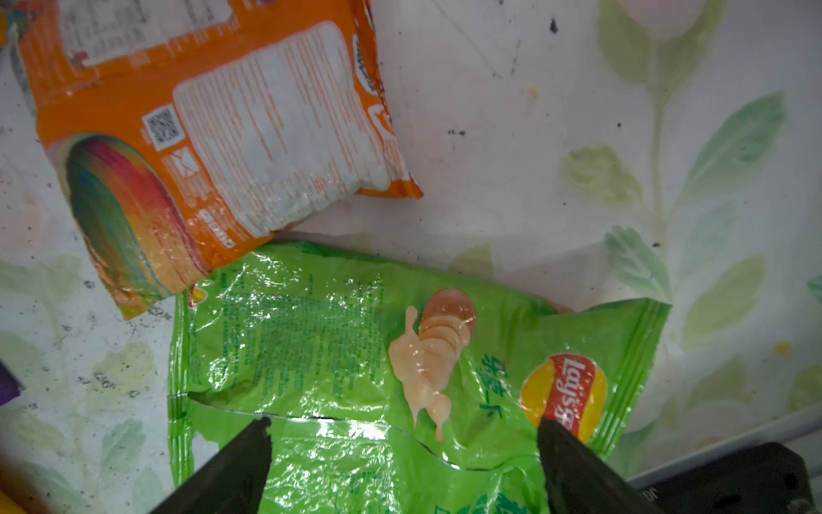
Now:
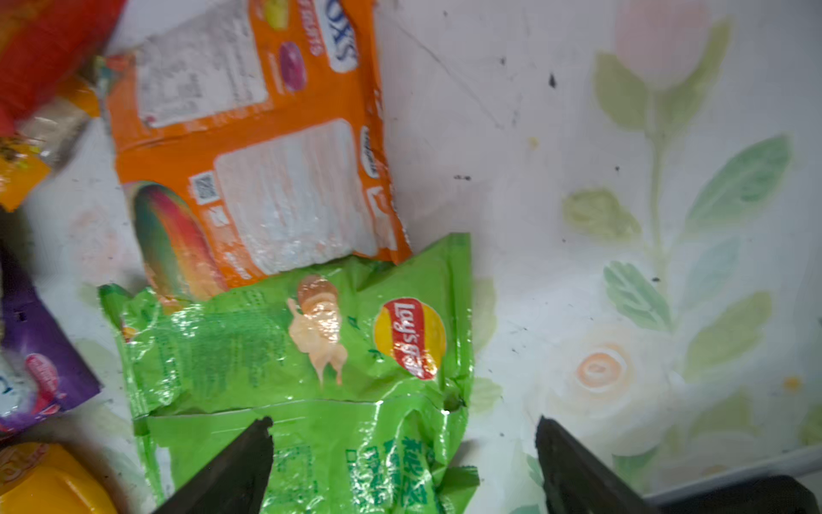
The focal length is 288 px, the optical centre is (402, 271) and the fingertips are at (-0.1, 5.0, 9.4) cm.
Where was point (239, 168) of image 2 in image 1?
[206, 95]
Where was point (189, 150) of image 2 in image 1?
[138, 84]
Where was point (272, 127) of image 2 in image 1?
[244, 43]
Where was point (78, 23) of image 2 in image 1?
out of view
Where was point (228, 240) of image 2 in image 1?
[200, 192]
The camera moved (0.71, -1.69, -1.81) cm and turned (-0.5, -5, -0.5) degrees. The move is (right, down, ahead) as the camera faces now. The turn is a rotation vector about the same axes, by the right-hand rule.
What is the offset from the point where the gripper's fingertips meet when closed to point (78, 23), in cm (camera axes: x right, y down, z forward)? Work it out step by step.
In image 1: out of view, so can't triangulate
Estimated depth ≈ 14.4 cm
Right of the camera ≈ -16.1 cm
Down from the camera ≈ -11.6 cm
From the fingertips = (right, down, depth) − fingertips = (-16.1, -11.6, 14.4) − (-0.1, 5.0, 9.4) = (-16.0, -16.6, 5.0) cm
Between the fingers? no
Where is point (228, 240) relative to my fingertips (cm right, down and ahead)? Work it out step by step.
In image 1: (200, 192)
Lens distortion: small
With the camera's turn undone = (200, 192) rotated by (0.5, 5, 0.5) degrees = (236, 192)
Shift in y = 192 − 240 = -48 px
Pixels from centre = 192 − 271 = -79 px
Depth = (focal length × move down − pixels from centre × move ahead) ÷ shift = (288 × (-1.69) − (-79) × (-1.81)) ÷ (-48) = (-486.72 − 142.99) ÷ (-48) = -629.71 ÷ (-48) = 13.1 cm
Right of the camera = (x − centre x) × depth ÷ focal length = (228 − 402) × 13.1 ÷ 288 = -7.9 cm
Down from the camera = (y − centre y) × depth ÷ focal length = (240 − 271) × 13.1 ÷ 288 = -1.4 cm
From the fingertips = (right, down, depth) − fingertips = (-7.9, -1.4, 13.1) − (-0.1, 5.0, 9.4) = (-7.8, -6.4, 3.7) cm
Between the fingers? no
